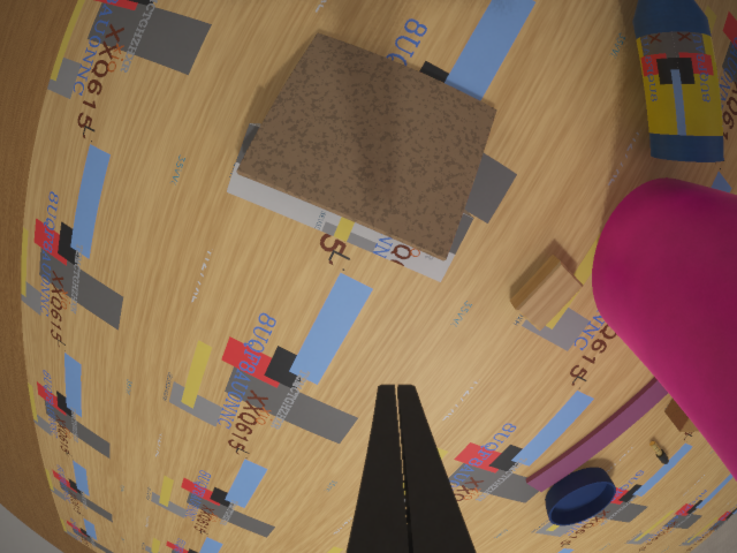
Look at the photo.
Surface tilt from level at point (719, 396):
90°
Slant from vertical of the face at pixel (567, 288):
90°
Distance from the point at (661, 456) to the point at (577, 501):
102 millimetres
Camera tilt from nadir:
21°
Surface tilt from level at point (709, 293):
90°
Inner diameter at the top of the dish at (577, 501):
70 millimetres
